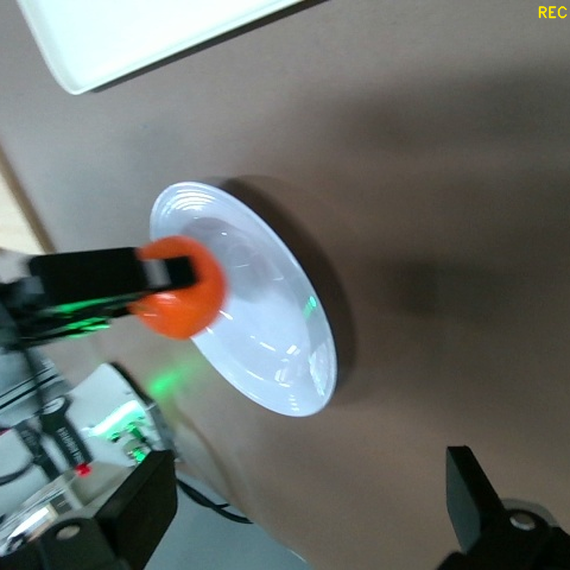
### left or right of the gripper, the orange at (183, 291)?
Left

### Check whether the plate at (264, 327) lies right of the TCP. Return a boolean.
False

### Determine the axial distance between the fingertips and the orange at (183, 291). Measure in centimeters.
Approximately 16.9 cm

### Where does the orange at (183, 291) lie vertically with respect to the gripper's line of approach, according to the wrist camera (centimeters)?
Up 3.7 cm

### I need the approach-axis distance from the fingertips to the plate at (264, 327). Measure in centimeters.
Approximately 24.8 cm

